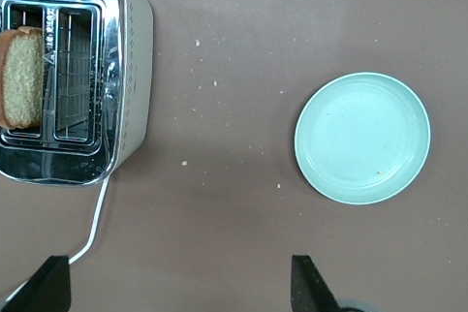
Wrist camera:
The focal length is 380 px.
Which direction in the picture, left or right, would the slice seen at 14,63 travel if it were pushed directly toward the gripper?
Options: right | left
right

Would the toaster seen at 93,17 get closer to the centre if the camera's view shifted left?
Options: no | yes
yes

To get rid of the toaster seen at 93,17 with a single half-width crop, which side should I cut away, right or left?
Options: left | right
left

